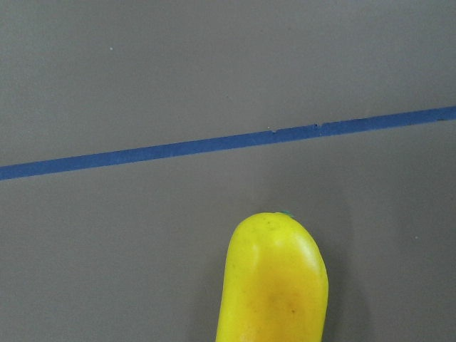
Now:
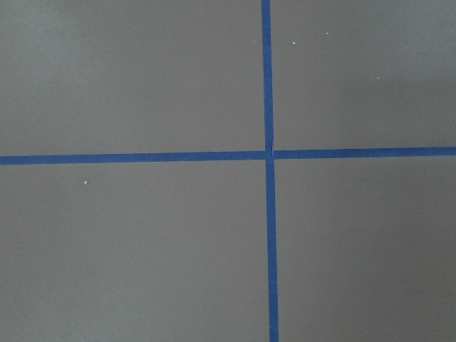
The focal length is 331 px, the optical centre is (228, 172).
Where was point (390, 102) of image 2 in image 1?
[137, 80]
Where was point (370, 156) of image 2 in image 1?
[112, 163]
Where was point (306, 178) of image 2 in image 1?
[17, 208]
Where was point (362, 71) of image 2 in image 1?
[93, 40]
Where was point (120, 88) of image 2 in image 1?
out of view
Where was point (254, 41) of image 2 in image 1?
out of view
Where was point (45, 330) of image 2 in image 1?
out of view
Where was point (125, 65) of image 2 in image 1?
out of view
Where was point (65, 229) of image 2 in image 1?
out of view
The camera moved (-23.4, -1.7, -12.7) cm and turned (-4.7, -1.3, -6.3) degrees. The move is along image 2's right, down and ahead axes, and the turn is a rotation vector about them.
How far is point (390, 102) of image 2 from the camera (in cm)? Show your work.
In image 1: (137, 80)
Lens distortion: small
Without the rotation = (137, 80) rotated by (4.7, 1.3, 6.3) degrees = (155, 41)
Parallax in x = 155 − 390 = -235 px
Pixels from centre = 155 − 228 = -73 px
Depth = (focal length × move right − pixels from centre × move ahead) / parallax = (331 × (-23.4) − (-73) × (-12.7)) / (-235) = (-7745.4 − 927.1) / (-235) = -8672.5 / (-235) = 36.9 cm
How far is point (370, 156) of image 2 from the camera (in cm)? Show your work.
In image 1: (112, 163)
Lens distortion: small
Without the rotation = (112, 163) rotated by (4.7, 1.3, 6.3) degrees = (123, 124)
Parallax in x = 123 − 370 = -247 px
Pixels from centre = 123 − 228 = -105 px
Depth = (focal length × move right − pixels from centre × move ahead) / parallax = (331 × (-23.4) − (-105) × (-12.7)) / (-247) = (-7745.4 − 1333.5) / (-247) = -9078.9 / (-247) = 36.8 cm
